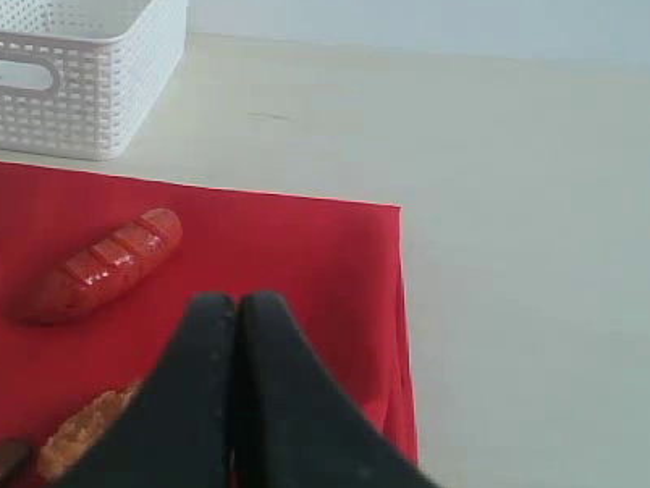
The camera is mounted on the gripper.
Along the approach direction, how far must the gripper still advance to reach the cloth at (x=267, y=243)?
28.1 centimeters
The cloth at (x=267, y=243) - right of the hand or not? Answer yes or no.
yes
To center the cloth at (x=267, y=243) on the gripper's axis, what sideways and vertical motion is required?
2.1 centimeters right, then 13.4 centimeters down
